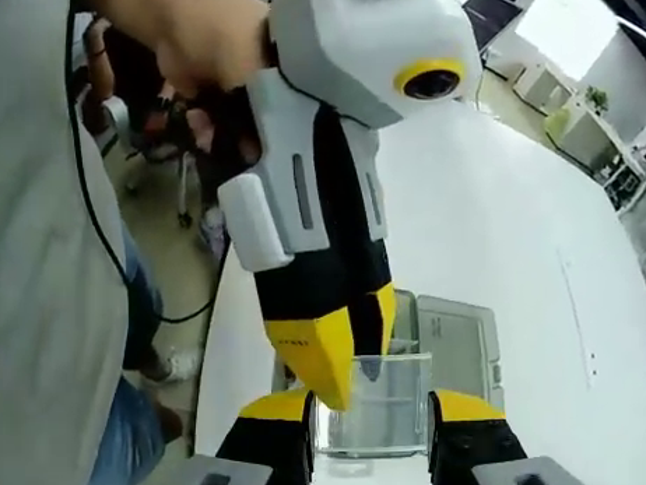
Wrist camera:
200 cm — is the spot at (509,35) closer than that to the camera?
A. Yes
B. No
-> B
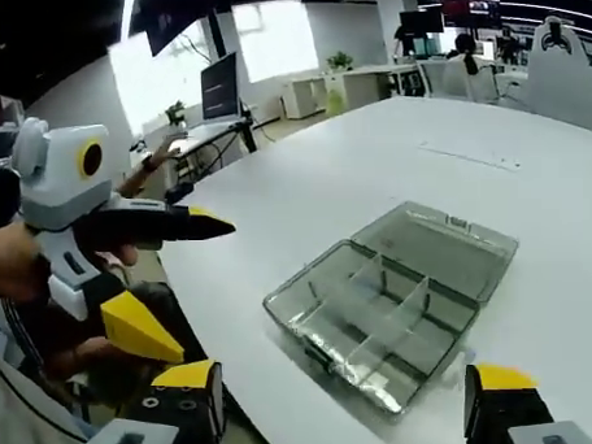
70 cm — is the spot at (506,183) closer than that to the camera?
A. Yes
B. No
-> A
